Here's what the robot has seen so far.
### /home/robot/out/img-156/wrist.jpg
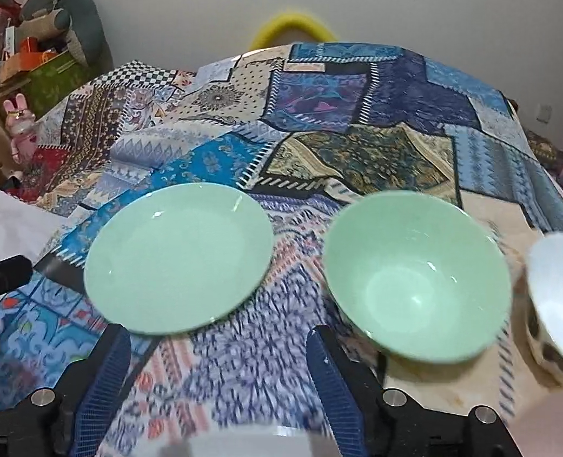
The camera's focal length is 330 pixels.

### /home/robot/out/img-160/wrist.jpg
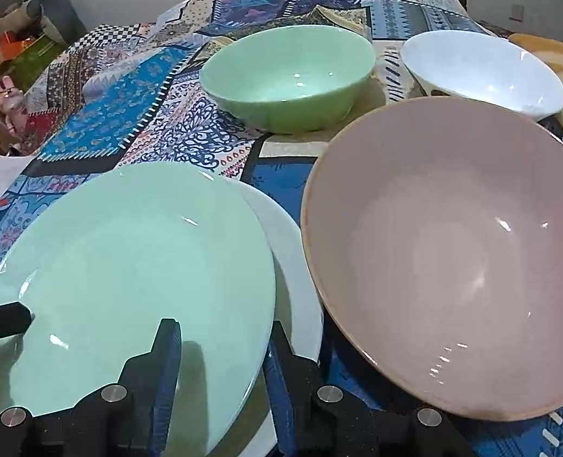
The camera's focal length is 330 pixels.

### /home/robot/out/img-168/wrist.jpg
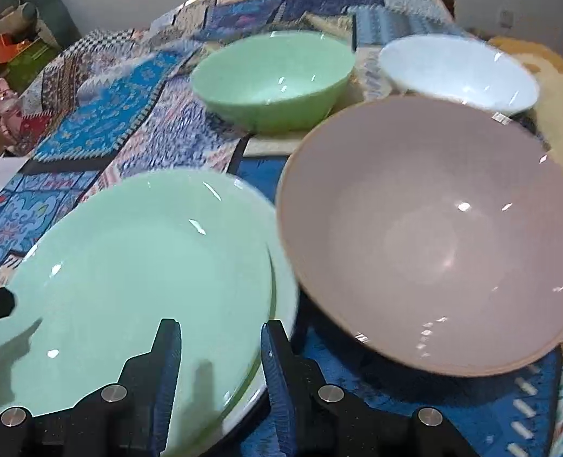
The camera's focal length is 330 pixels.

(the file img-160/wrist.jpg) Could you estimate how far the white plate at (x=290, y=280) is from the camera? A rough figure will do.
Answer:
Roughly 0.14 meters.
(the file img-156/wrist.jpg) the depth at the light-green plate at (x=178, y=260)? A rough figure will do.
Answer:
Estimated at 0.30 meters.
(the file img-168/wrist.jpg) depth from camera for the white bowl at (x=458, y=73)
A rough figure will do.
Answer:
Estimated at 0.27 meters.
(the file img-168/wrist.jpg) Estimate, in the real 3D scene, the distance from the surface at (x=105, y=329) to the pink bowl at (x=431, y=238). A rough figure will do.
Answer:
Roughly 0.18 meters.
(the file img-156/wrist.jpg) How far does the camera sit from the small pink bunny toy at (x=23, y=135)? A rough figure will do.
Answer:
0.72 meters.
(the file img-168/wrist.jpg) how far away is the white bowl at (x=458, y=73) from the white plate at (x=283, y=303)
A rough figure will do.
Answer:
About 0.29 meters.
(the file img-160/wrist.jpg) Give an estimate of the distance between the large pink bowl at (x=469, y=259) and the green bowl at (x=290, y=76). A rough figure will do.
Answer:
It comes to 0.23 meters.
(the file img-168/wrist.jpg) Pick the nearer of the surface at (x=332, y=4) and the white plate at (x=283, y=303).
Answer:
The white plate at (x=283, y=303) is the nearer one.
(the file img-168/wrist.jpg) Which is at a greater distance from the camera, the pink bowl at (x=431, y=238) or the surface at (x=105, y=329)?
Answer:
The pink bowl at (x=431, y=238) sits farther back.
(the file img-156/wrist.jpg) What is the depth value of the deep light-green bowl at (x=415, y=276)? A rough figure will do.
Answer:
Roughly 0.26 meters.
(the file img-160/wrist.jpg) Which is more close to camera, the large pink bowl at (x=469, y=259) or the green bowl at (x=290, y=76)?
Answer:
The large pink bowl is nearer.
